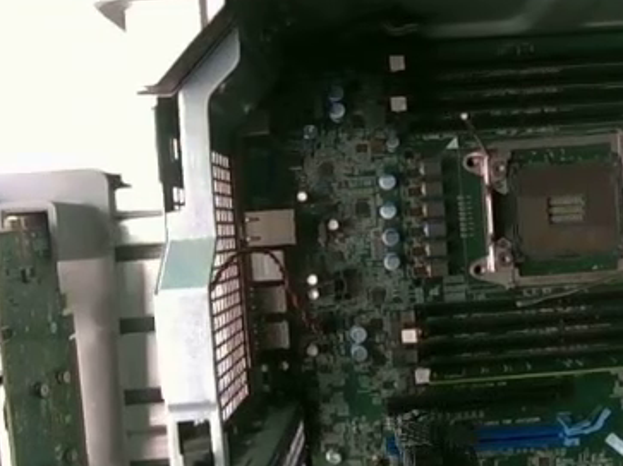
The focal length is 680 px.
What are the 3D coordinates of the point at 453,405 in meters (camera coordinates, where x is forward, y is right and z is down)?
(0.344, 0.074, 0.090)

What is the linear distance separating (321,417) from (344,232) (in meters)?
0.098

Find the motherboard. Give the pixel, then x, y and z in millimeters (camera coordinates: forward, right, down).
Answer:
[350, 252], at (351, 21, 10)

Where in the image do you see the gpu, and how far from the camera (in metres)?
(38, 388), 0.325 metres

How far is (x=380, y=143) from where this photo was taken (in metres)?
0.347

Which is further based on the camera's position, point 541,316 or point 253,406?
point 541,316

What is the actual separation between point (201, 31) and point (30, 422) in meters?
0.205

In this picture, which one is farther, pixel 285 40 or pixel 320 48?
pixel 320 48

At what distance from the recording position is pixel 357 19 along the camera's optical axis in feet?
1.035

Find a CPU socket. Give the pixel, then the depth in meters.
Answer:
(560, 209), 0.337 meters

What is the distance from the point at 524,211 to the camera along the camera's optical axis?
1.110 ft

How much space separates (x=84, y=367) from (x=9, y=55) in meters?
0.175

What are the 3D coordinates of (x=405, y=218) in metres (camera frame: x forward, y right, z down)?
(0.347, 0.049, -0.007)

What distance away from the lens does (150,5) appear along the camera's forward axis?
8.29 inches

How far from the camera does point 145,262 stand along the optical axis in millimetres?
382

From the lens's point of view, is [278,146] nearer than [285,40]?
No

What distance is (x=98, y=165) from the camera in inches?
15.14

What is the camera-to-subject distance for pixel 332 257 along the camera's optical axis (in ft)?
1.150

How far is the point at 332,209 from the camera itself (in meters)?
0.352

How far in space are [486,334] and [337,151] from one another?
0.122 metres
